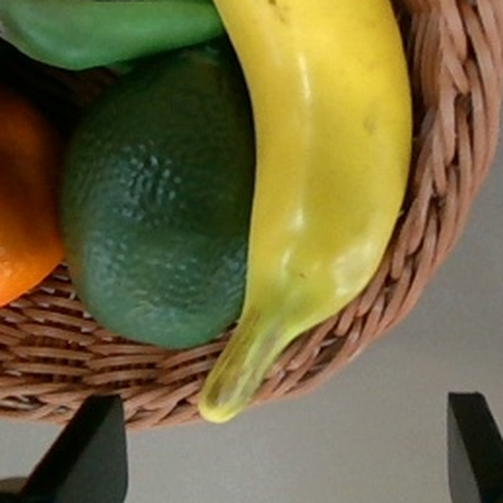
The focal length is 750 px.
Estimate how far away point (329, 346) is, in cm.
21.1
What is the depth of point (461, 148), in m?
0.179
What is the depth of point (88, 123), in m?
0.194
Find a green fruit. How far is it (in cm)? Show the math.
Pixel: (160, 166)
Opposite edges: (143, 342), (169, 54)
Apparent size = √((169 − 143)² + (342 − 54)²) = 289 px
Actual size ≈ 7.6 cm
Depth = focal length × actual size / apparent size = 750 × 7.6 / 289 = 19.7 cm
